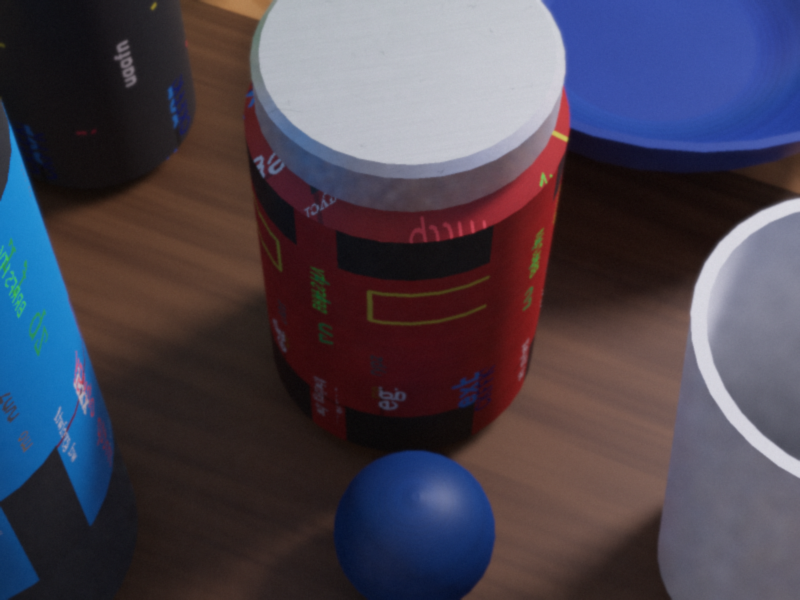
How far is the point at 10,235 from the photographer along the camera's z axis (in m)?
0.246

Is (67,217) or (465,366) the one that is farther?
(67,217)

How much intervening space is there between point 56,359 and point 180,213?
150mm

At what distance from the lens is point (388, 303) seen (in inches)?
12.43

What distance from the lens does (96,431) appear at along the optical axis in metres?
0.316

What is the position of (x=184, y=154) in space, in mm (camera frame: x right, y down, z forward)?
(-67, -45, 438)

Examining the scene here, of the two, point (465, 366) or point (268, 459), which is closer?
point (465, 366)

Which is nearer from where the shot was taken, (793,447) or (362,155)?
(362,155)

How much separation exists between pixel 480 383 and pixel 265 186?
83 mm

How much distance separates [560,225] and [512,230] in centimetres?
12.1

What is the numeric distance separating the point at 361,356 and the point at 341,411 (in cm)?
3.2

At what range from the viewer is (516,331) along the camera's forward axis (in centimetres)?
34.9

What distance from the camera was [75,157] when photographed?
411 millimetres

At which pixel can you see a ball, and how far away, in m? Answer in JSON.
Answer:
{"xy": [414, 529], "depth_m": 0.328}

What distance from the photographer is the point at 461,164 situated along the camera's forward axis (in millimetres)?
283

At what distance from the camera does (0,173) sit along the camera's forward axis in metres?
0.238

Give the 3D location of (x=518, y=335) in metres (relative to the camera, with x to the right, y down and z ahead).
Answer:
(0.030, 0.009, 0.352)

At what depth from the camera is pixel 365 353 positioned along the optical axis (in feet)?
1.101
